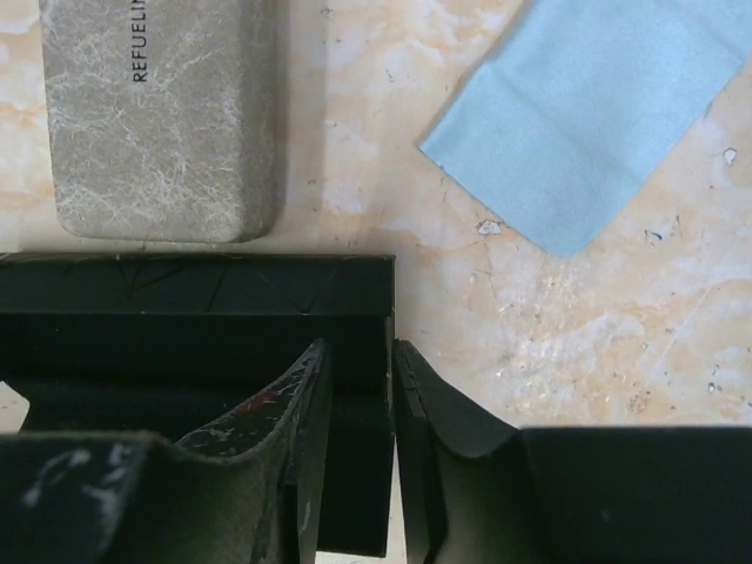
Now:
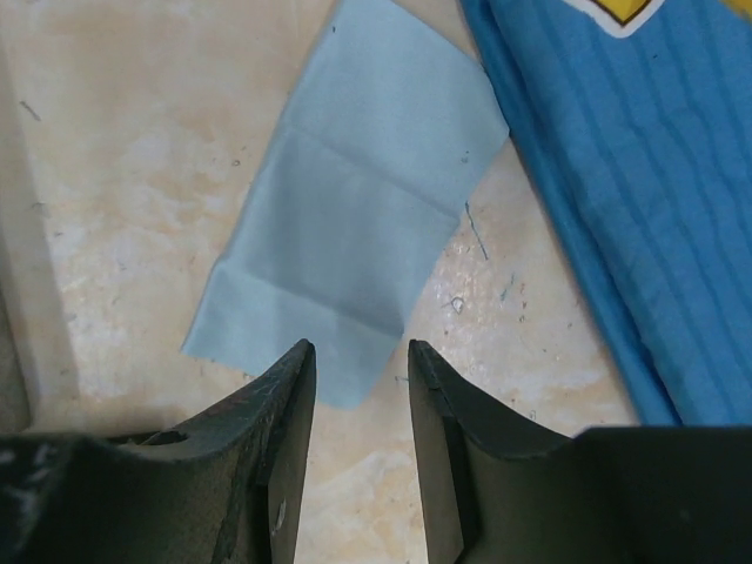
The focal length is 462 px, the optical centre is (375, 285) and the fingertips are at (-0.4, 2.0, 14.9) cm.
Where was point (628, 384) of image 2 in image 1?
out of view
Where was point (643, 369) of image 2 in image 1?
out of view
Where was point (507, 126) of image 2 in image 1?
out of view
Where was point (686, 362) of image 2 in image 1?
out of view
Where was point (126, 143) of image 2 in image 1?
out of view
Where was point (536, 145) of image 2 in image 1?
out of view
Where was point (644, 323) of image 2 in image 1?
out of view
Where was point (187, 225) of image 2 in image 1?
[462, 41]
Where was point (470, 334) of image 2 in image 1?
[740, 193]
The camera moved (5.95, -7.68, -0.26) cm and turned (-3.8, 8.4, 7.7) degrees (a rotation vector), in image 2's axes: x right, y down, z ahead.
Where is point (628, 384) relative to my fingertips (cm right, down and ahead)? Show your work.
In image 1: out of view, so can't triangulate
Depth by eye ≈ 17.2 cm
Right of the camera = (x - centre x) * depth / focal length = (628 - 375) * 17.2 / 462 = 9.4 cm
Down from the camera = (y - centre y) * depth / focal length = (384 - 285) * 17.2 / 462 = 3.7 cm
Offset = (right, down, depth) - fingertips = (9.4, 3.7, 17.2) - (-0.4, 2.0, 14.9) = (9.8, 1.7, 2.3) cm
Would the fingertips close on that exact spot? no
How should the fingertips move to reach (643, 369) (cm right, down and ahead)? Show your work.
In image 1: out of view, so can't triangulate
Depth by eye ≈ 16.7 cm
Right of the camera = (x - centre x) * depth / focal length = (643 - 375) * 16.7 / 462 = 9.7 cm
Down from the camera = (y - centre y) * depth / focal length = (369 - 285) * 16.7 / 462 = 3.0 cm
Offset = (right, down, depth) - fingertips = (9.7, 3.0, 16.7) - (-0.4, 2.0, 14.9) = (10.1, 1.0, 1.8) cm
Would the fingertips close on that exact spot? no
